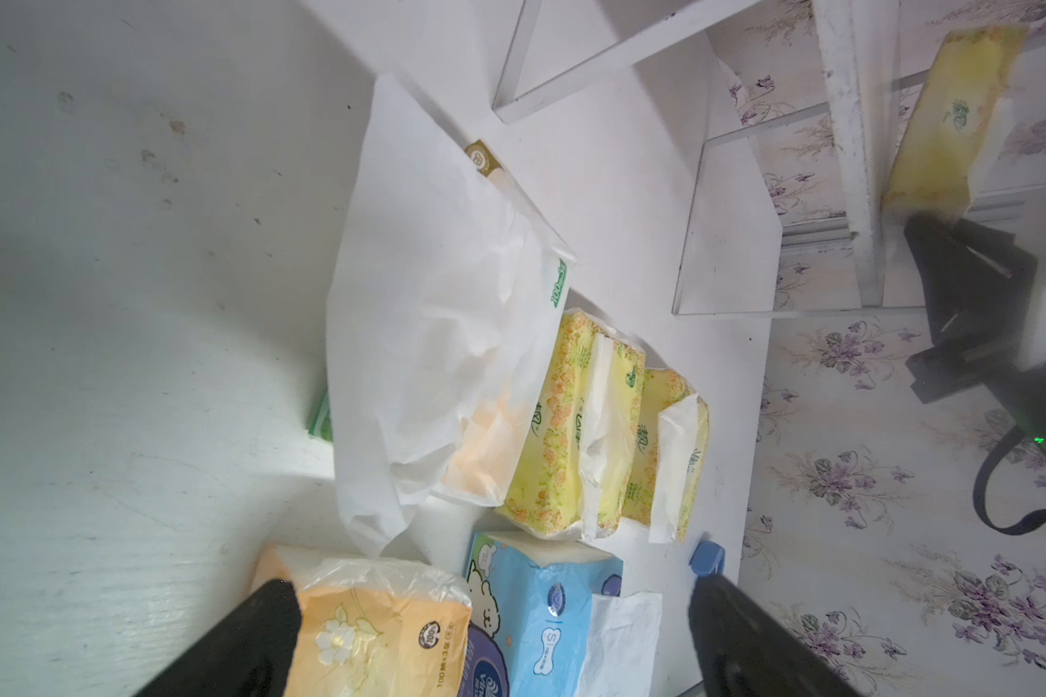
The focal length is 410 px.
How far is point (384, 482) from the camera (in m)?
0.131
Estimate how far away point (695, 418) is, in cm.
35.9
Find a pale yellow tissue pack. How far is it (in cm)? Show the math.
Pixel: (581, 440)
Edge pixels: (551, 537), (618, 336)
Span in pixels = sqrt((618 - 551)**2 + (537 - 336)**2) = 212 px
Physical span ~ 13.1 cm
Depth = focal length * physical span / span in pixels = 410 * 13.1 / 212 = 25.3 cm
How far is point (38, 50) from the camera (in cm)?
12.2
